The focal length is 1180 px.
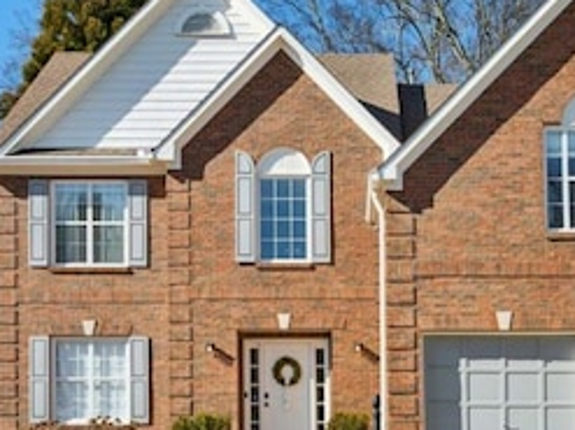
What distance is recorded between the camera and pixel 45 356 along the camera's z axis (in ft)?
69.1

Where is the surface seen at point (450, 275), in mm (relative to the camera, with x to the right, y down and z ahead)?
(2389, 886, 17226)

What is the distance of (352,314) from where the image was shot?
67.5ft

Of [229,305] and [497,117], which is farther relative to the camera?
[229,305]

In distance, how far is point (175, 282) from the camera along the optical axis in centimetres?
2060

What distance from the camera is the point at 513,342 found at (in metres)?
17.4

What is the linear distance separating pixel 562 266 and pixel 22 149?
9.96 metres

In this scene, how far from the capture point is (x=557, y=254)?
56.5ft

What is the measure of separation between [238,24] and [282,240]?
4.46 m

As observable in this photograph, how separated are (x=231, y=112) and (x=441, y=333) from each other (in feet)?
19.8

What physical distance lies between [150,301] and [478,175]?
6.79 metres

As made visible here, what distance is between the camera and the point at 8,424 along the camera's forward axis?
21048 mm

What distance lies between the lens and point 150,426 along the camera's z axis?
20.8 metres

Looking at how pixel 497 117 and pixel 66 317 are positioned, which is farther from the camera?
pixel 66 317

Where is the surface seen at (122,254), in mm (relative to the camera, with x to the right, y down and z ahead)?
(-2935, 708, 21418)

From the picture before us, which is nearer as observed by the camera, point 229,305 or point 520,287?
point 520,287

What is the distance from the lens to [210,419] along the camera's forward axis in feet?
65.5

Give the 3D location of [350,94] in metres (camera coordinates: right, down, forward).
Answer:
(1.13, -2.17, 21.23)

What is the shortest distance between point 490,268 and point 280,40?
6080mm

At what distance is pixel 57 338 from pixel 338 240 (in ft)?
17.3

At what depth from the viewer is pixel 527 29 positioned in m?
17.4
